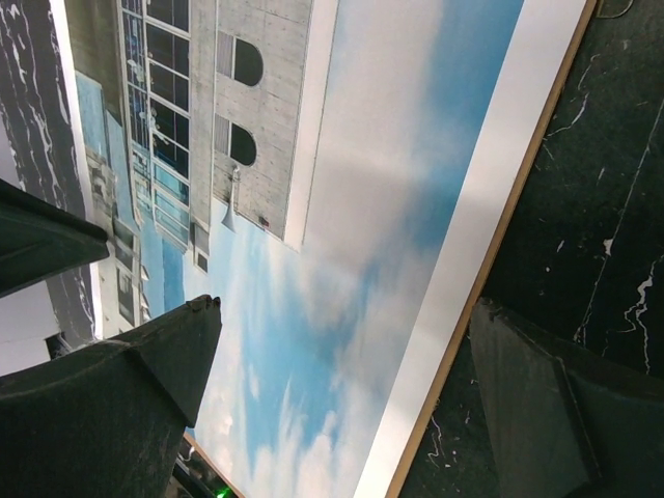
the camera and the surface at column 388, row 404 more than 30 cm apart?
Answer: no
